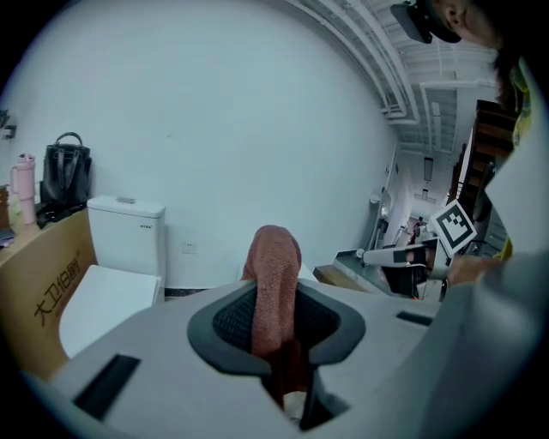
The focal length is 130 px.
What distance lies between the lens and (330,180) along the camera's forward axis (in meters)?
1.09

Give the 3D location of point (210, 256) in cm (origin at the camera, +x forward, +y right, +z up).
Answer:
(78.7, -42.2, -25.5)

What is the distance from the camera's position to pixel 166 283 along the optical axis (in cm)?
67.9

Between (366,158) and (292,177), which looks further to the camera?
(366,158)

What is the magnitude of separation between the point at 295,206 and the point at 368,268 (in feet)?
4.97

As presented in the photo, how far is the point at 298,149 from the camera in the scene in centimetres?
83.7

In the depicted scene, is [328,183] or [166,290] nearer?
[166,290]

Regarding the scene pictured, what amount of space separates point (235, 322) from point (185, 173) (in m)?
0.73

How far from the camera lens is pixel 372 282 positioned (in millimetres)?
1194

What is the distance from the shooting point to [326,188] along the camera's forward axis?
1.10 metres

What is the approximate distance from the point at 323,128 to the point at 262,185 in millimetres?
696

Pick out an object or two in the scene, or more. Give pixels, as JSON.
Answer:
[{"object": "black bag", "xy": [65, 171]}, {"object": "square tank", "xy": [126, 231]}]

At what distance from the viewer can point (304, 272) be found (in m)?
0.78

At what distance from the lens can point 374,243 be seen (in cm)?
149.8

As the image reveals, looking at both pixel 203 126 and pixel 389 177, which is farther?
pixel 389 177

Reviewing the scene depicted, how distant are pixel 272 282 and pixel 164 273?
0.78 metres

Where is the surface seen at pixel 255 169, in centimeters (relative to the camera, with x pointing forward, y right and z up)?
(74.7, -11.6, 29.5)

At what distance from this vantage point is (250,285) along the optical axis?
0.09 metres
